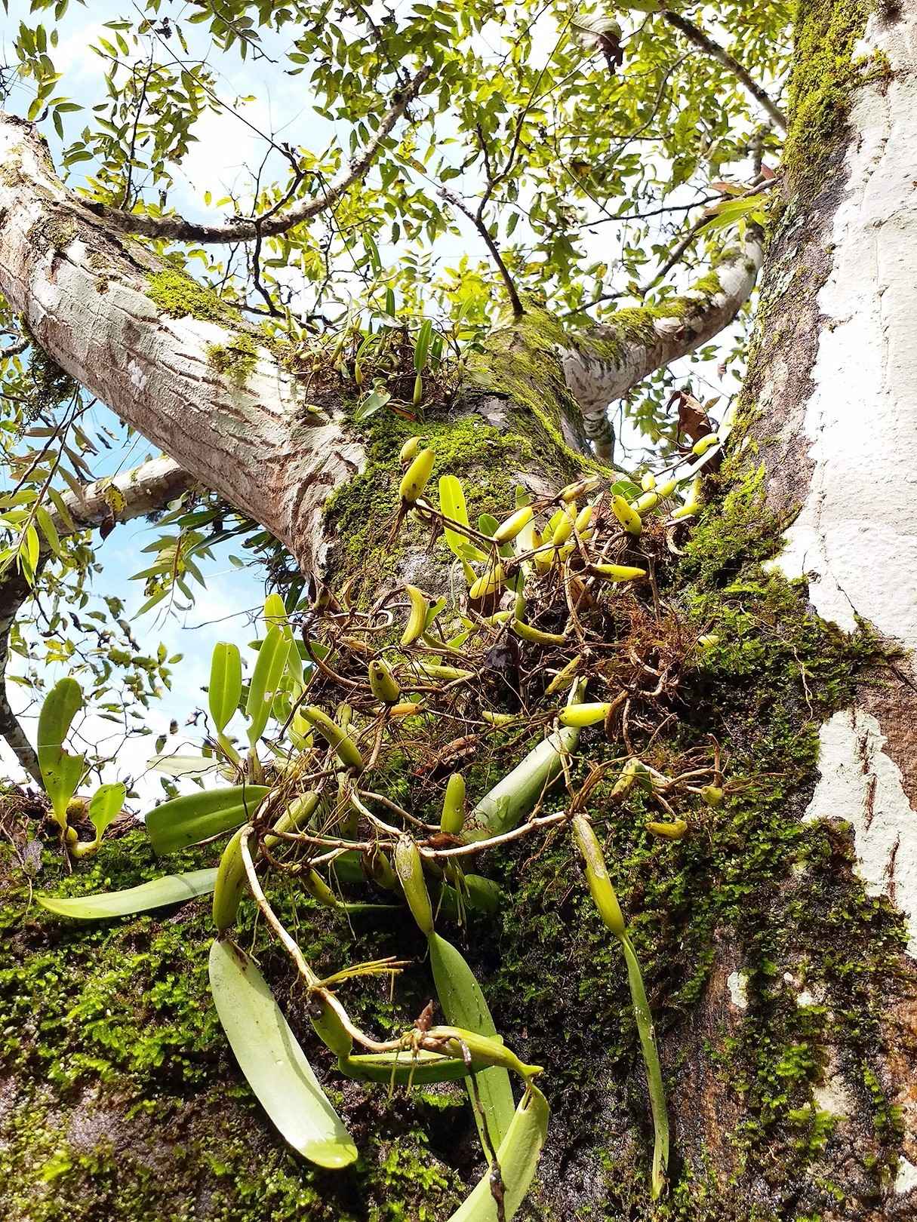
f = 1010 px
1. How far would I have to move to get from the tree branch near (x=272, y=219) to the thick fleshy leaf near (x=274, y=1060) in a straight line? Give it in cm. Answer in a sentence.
I'd say 125.7 centimetres.
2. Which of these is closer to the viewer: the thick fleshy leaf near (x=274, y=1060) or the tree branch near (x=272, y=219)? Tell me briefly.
The thick fleshy leaf.
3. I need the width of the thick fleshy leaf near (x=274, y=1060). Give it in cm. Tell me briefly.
Around 2.9 centimetres, I'd say.
